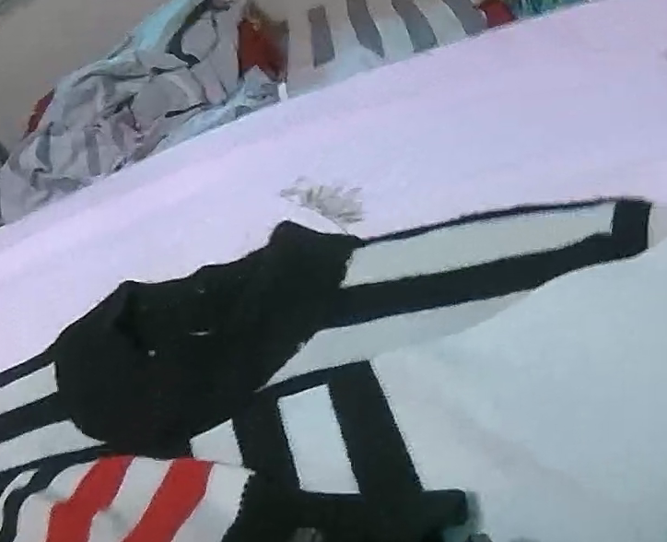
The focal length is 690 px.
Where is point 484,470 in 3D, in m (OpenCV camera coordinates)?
(0.042, 0.055, 0.181)

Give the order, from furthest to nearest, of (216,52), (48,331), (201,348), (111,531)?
(216,52), (48,331), (201,348), (111,531)

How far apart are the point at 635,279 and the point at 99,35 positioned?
1.693 metres

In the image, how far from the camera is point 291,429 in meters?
0.224

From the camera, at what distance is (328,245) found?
11.58 inches

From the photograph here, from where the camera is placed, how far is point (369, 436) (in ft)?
0.684

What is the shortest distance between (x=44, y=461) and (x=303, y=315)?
0.130 meters

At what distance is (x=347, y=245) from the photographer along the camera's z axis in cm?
29.0

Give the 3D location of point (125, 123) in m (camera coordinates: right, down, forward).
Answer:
(-0.382, -0.281, 1.202)

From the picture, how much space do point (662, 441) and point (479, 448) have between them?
5.3 cm

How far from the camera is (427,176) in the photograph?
318 mm

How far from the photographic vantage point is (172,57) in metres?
1.271

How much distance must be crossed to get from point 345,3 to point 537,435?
4.986 ft

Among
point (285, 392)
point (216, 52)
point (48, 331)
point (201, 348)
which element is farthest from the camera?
point (216, 52)

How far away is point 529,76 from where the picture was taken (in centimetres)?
35.8

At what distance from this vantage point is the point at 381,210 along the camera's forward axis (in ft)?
1.017

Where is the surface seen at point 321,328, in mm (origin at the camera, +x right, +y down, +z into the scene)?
(-4, 22, 262)

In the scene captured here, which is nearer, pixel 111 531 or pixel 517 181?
pixel 111 531

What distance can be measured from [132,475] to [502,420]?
127 millimetres

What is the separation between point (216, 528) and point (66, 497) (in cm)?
6.9

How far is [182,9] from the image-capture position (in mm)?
1305

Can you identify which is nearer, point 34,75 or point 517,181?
point 517,181

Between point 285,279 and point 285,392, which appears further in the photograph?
point 285,279
